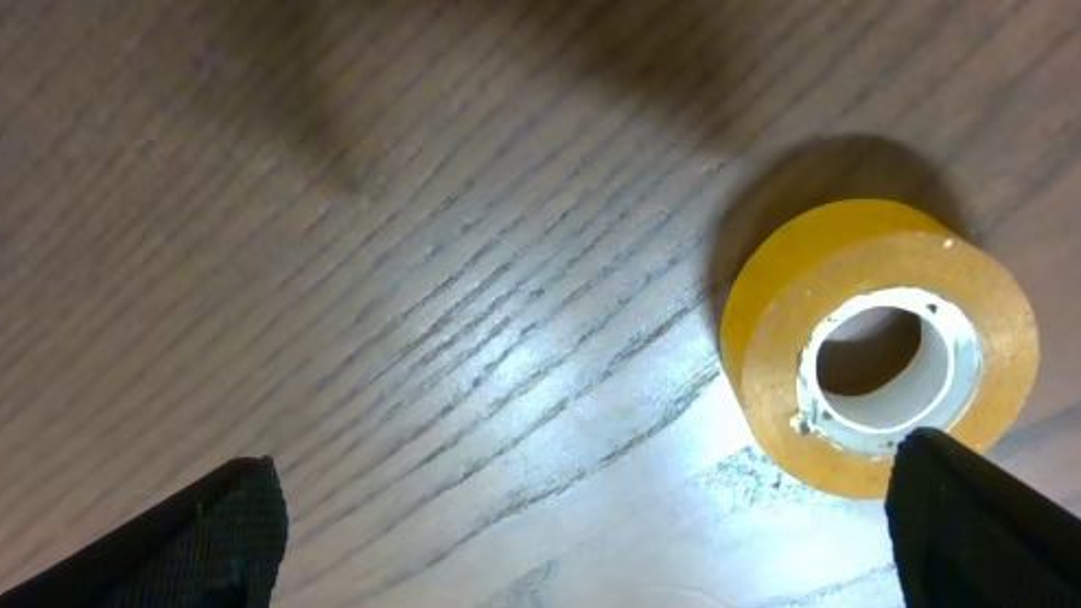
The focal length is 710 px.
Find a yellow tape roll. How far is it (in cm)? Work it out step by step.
Position in the image: (861, 256)
Endpoints: (741, 401), (1012, 277)
Span in the image = √((1012 − 741)² + (401 − 277)²) = 298 px
Real span ≈ 5.1 cm
Depth = focal length × real span ÷ span in the image = 710 × 5.1 ÷ 298 = 12.2 cm
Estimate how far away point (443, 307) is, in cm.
14.4
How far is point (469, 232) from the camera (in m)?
0.14
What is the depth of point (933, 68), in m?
0.13
